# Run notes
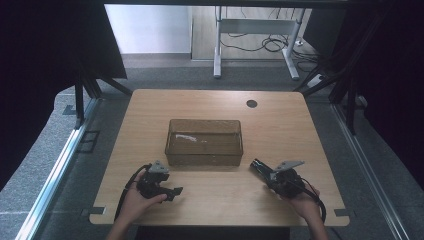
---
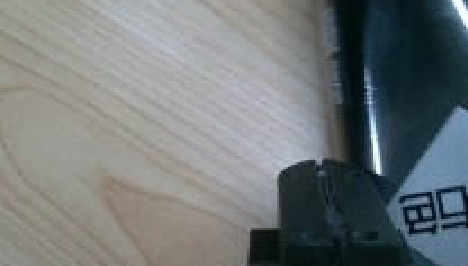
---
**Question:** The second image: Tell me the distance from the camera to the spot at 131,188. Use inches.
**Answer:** 5.0 inches

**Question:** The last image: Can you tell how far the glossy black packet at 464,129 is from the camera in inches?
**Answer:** 4.2 inches

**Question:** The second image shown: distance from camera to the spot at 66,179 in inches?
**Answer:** 5.1 inches

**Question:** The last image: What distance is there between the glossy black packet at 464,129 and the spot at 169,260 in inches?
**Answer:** 3.0 inches

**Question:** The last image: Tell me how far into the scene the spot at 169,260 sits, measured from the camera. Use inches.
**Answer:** 4.7 inches

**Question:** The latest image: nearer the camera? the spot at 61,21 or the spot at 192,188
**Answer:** the spot at 192,188

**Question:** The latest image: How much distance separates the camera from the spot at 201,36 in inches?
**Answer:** 5.5 inches

